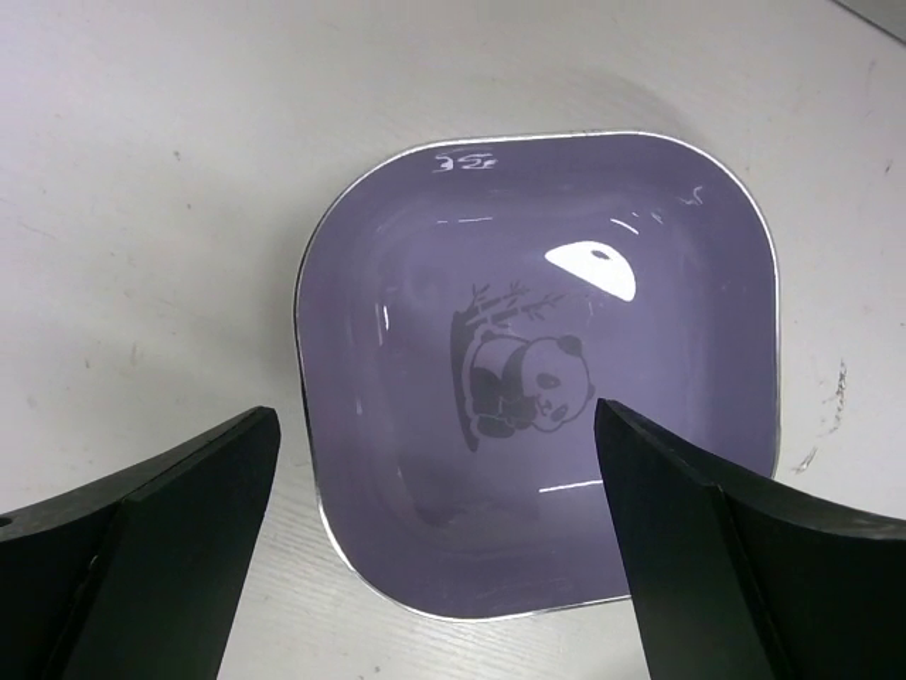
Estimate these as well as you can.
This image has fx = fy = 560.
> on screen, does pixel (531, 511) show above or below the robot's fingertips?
In the image, pixel (531, 511) is below the robot's fingertips.
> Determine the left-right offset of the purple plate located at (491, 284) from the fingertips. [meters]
0.018 meters to the right to line up with the purple plate located at (491, 284).
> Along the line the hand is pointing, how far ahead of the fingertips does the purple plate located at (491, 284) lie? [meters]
That'd be 0.057 meters.
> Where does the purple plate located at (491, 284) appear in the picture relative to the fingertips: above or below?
The purple plate located at (491, 284) appears above the fingertips in the picture.
